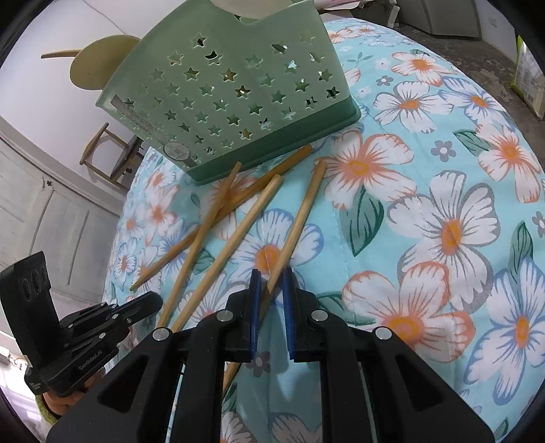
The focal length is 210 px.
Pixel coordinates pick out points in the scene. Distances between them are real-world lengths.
measured distance pixel (x=294, y=269) to pixel (x=438, y=282)	8.1 centimetres
pixel (x=427, y=217) depth value	8.8 centimetres
farther from viewpoint pixel (x=267, y=115) vs pixel (x=438, y=282)	pixel (x=267, y=115)
depth gap pixel (x=294, y=269) vs pixel (x=213, y=320)	4.5 centimetres
real distance pixel (x=145, y=75) to pixel (x=213, y=320)	15.3 centimetres
d(pixel (x=427, y=217), pixel (x=267, y=115))	12.6 centimetres
